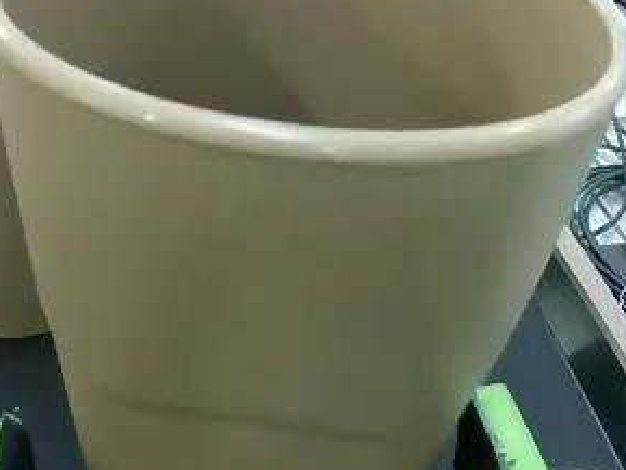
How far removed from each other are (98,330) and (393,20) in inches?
2.98

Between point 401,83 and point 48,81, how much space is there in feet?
0.26

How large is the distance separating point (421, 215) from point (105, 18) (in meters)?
0.07

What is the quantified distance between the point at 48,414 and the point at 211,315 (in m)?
0.17

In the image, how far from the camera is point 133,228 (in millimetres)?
78

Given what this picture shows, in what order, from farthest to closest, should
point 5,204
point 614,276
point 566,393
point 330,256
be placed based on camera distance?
point 614,276
point 566,393
point 5,204
point 330,256

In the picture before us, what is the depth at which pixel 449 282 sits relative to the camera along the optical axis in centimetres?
8.3

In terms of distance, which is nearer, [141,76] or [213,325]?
[213,325]

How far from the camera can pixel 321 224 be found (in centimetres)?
7.3

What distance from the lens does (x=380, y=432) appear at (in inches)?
4.00

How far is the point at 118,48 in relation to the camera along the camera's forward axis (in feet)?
0.42

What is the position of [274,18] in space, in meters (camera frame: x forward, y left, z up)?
(0.138, 0.007, 0.039)

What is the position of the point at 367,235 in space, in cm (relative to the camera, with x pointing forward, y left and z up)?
(7.4, -0.5, 0.0)

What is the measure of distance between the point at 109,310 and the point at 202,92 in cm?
6.3

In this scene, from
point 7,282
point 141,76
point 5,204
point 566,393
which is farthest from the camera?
point 566,393

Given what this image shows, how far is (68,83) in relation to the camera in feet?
0.24

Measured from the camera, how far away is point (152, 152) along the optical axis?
0.07m

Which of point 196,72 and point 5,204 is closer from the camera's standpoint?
point 196,72

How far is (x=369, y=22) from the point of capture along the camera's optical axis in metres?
0.14

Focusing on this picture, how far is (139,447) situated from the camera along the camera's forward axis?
108 millimetres

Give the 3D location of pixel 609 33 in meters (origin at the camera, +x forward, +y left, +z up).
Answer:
(0.097, -0.040, 0.026)

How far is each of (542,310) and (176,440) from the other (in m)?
0.21

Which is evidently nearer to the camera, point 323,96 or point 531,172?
point 531,172
